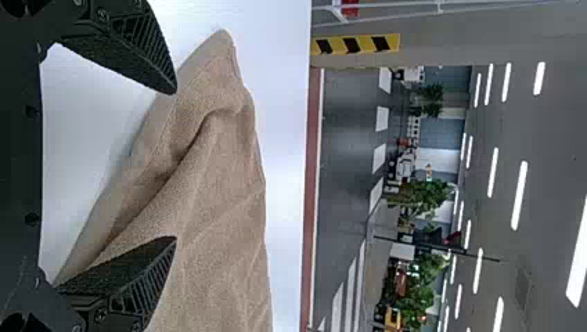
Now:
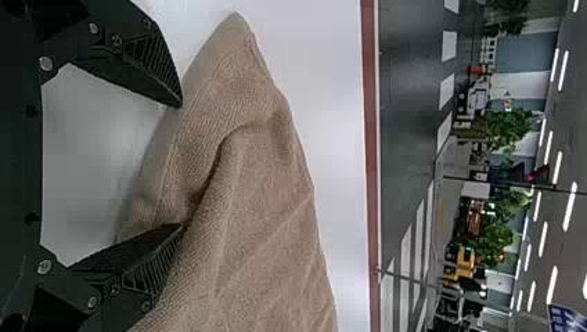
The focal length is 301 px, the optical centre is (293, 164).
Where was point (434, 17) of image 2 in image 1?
[370, 93]
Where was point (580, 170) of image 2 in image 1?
[485, 237]
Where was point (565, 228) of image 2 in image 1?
[475, 291]
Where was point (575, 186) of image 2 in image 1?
[481, 251]
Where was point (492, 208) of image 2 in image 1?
[416, 269]
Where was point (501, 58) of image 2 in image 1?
[424, 135]
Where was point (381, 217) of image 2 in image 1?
[315, 273]
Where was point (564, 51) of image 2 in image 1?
[469, 136]
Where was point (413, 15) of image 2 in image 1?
[352, 90]
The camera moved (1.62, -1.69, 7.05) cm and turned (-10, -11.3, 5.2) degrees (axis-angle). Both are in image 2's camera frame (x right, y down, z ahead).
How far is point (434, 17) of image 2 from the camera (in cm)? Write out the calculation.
In image 1: (370, 93)
Lens distortion: small
With the camera's turn undone = (370, 93) rotated by (10, 11.3, -5.2) degrees = (435, 16)
Disparity in x = 435 − 434 = 1 px, too small to triangulate
Depth ≈ 480.1 cm
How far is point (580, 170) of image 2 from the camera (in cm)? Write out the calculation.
In image 1: (485, 237)
Lens distortion: small
With the camera's turn undone = (485, 237) rotated by (10, 11.3, -5.2) degrees = (580, 168)
Disparity in y = 168 − 170 = -2 px, too small to triangulate
Depth ≈ 683.9 cm
